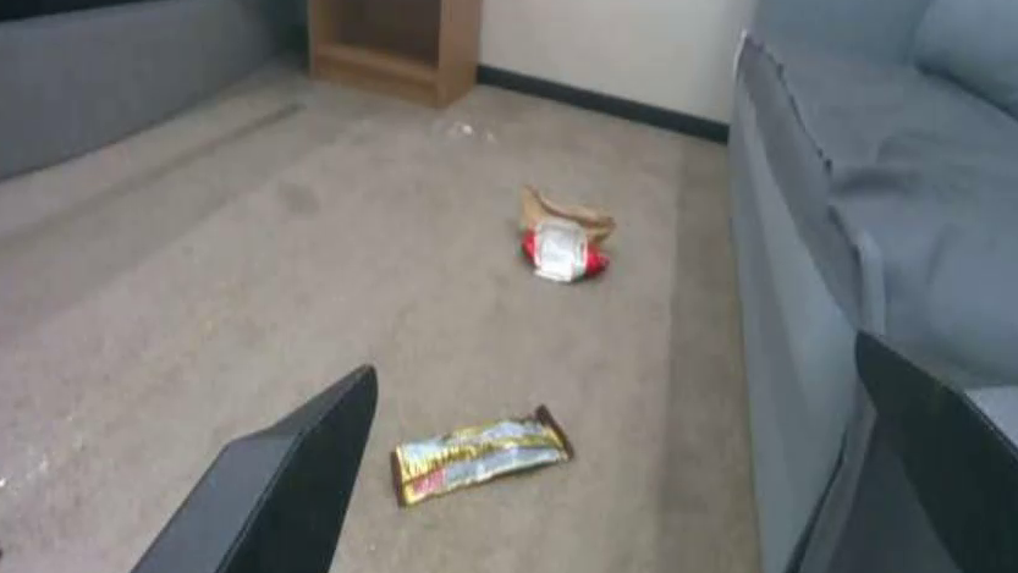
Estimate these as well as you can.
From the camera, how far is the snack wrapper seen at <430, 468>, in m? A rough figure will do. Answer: 0.65 m.
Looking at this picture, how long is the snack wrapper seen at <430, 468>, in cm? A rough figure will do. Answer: 21 cm.
